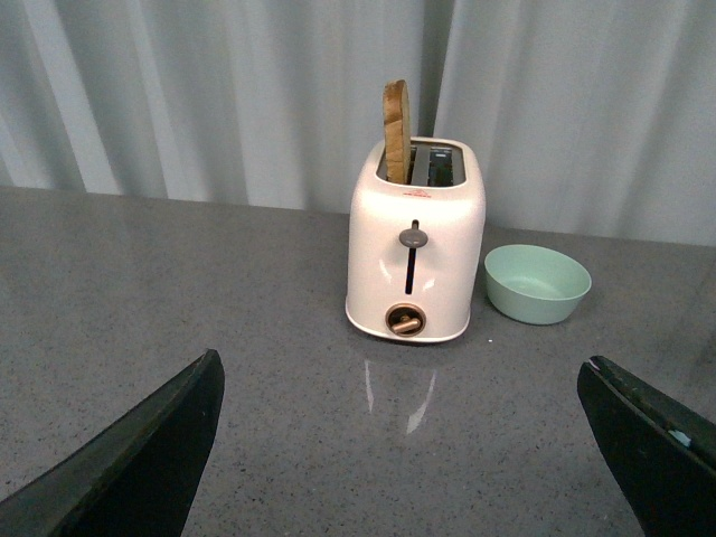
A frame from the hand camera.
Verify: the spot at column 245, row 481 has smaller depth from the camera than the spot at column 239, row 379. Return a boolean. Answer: true
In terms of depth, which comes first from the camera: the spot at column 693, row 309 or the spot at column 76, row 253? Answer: spot at column 693, row 309
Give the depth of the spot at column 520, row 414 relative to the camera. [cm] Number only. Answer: 39.2
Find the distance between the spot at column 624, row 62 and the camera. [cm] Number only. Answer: 57.0
